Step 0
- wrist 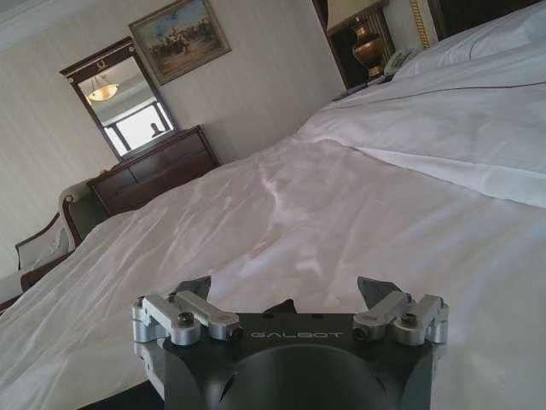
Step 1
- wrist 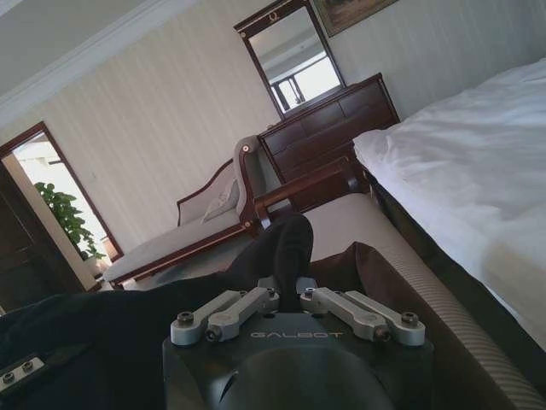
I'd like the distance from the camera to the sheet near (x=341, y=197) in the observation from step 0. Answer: about 57.6cm
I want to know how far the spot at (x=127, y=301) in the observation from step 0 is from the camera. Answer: about 59.8cm
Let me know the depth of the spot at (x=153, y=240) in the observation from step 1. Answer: about 349.4cm
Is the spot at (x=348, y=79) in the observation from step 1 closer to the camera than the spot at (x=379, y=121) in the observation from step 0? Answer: no
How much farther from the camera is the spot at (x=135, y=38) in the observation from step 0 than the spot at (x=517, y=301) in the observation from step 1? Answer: 291.7cm
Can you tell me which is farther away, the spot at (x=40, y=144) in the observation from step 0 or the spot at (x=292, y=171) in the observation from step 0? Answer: the spot at (x=40, y=144) in the observation from step 0
